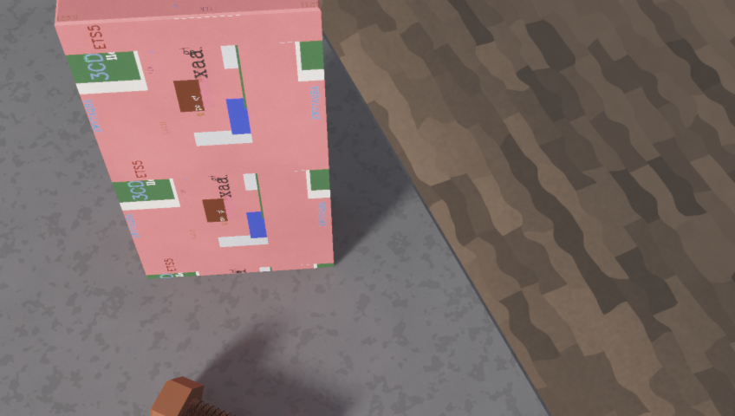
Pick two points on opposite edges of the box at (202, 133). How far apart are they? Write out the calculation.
True span ~ 8.5 cm
Edges: (96, 139), (326, 128)
Span in the image = sqrt((326 - 96)**2 + (139 - 128)**2) = 230 px
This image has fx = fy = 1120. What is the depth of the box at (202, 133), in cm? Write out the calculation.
Distance = focal length * true span / span in the image = 1120 * 8.5 / 230 = 41.4 cm
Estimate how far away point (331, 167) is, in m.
0.540
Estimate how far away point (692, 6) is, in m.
1.567
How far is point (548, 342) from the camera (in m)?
1.307
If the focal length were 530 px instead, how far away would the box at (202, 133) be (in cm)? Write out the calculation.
Distance = focal length * true span / span in the image = 530 * 8.5 / 230 = 19.6 cm
